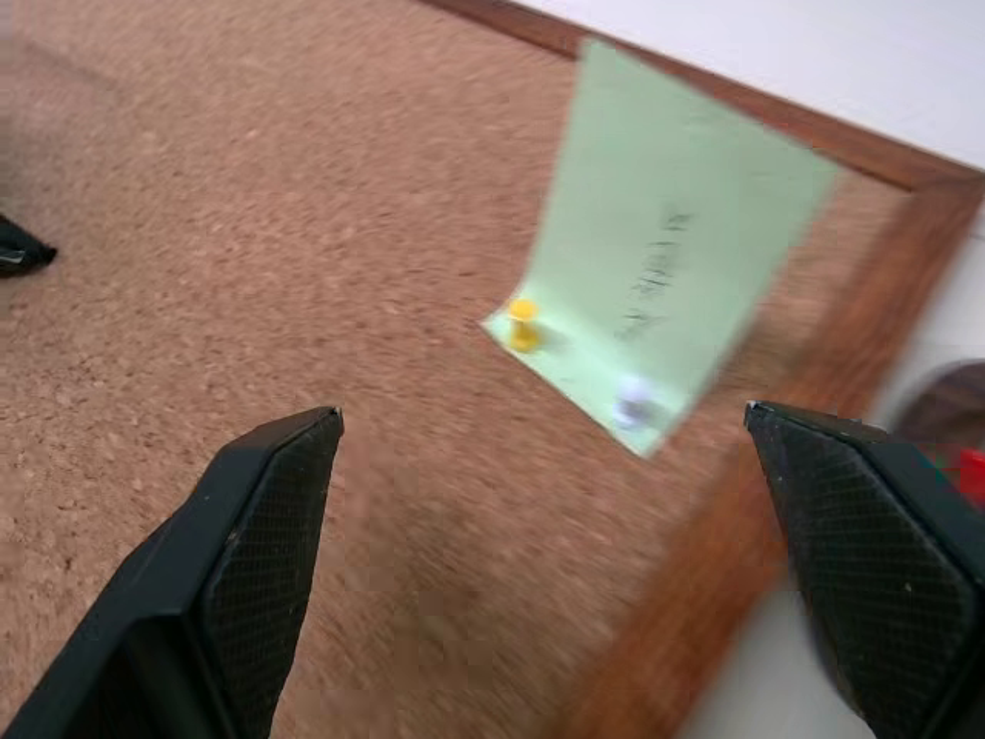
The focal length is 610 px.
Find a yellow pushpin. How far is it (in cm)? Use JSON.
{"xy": [525, 339], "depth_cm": 14.8}
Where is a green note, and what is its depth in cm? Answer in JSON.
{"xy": [679, 200], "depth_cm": 11.9}
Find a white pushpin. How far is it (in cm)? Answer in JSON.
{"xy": [634, 399], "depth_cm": 14.0}
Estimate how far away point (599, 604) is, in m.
0.116
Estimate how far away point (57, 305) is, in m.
0.163
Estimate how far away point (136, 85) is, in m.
0.222
